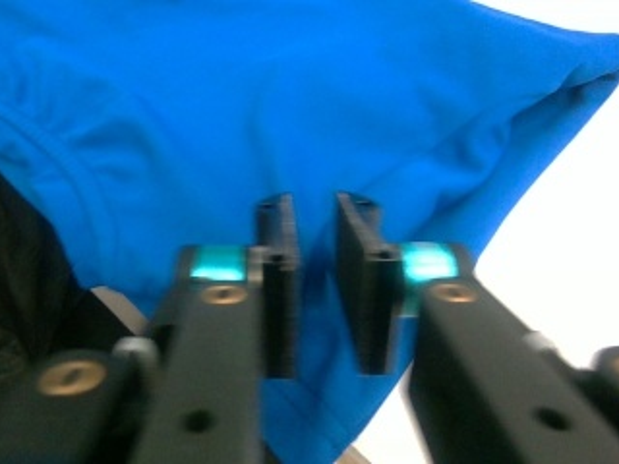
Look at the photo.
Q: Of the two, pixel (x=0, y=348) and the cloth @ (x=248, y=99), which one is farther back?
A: Pixel (x=0, y=348)
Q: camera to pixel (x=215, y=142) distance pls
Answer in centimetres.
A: 17.9 centimetres
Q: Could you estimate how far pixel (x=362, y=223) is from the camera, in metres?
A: 0.100 metres
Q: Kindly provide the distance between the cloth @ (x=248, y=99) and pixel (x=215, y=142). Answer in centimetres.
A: 2.5 centimetres
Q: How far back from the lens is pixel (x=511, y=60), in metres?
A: 0.185 metres
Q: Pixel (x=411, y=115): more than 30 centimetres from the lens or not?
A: Nope
